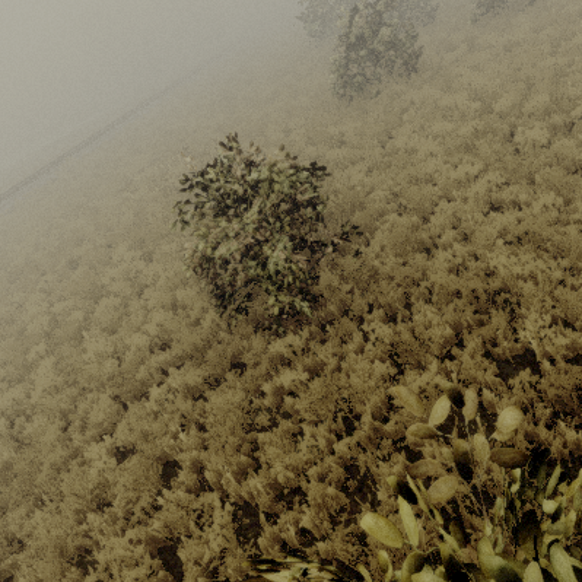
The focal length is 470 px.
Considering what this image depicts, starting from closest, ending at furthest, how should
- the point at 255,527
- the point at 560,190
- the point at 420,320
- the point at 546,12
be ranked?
the point at 255,527 → the point at 420,320 → the point at 560,190 → the point at 546,12

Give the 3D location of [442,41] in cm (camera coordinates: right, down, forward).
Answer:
(571, -939, 1625)

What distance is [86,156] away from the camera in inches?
1201

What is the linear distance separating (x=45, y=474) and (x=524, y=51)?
14.7 metres

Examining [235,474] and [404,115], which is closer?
[235,474]

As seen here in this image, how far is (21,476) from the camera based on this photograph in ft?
25.5

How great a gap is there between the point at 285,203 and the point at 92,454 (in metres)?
4.56

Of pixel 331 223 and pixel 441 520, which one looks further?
pixel 331 223

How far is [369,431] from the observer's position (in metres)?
5.64

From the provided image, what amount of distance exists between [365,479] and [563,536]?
3269mm

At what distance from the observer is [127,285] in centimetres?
1169

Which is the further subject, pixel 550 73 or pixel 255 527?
pixel 550 73

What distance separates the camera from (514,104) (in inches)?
403

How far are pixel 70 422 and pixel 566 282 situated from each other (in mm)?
8337

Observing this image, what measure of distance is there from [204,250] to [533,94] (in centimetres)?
826

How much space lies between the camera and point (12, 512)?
704 centimetres

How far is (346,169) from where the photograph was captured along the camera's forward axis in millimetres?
11451

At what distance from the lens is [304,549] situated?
5.17m

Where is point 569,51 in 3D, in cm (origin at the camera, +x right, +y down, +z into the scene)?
(724, -621, 1119)

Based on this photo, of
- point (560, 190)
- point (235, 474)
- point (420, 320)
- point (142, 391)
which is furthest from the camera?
point (142, 391)

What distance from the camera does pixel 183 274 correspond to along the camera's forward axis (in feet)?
33.9

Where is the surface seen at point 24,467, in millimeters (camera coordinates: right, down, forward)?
(-3863, 2482, 7298)
